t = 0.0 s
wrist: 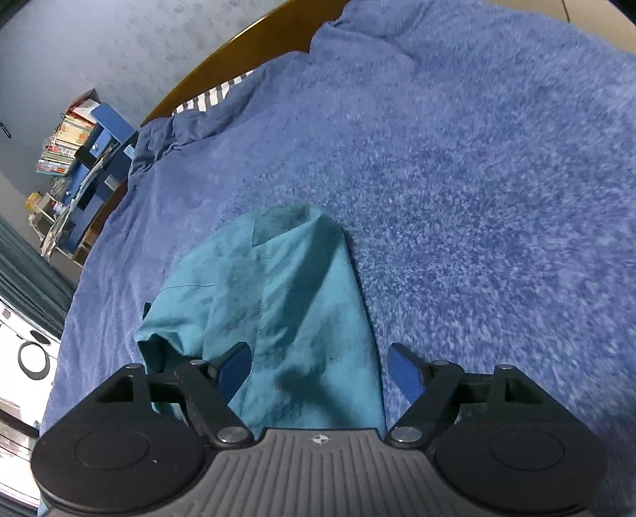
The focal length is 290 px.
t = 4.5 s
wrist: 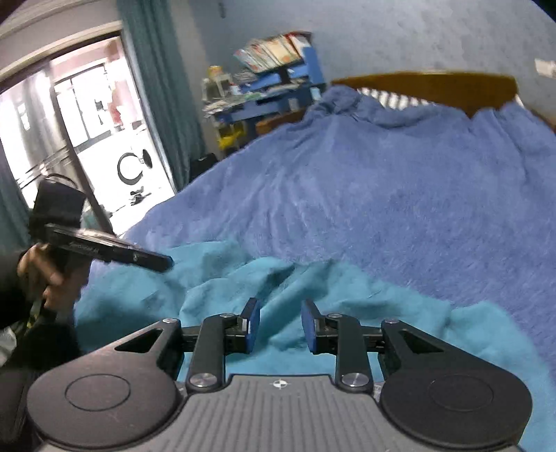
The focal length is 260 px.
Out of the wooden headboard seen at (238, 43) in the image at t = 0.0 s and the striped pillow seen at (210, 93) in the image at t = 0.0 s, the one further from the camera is the striped pillow.
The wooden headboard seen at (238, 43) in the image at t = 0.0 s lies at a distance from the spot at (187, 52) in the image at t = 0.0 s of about 0.4 m.
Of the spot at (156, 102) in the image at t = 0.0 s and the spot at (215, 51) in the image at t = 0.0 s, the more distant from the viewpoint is the spot at (156, 102) in the image at t = 0.0 s.
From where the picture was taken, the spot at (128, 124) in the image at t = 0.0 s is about 1.6 m away.
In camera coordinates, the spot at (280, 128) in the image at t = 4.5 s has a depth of 1.4 m.
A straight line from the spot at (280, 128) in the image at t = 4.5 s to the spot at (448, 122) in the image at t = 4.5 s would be 1.0 m long.
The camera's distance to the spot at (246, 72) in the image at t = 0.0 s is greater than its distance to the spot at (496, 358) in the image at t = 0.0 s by 1.3 m.
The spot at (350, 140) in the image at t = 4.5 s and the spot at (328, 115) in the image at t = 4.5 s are 0.5 m apart.
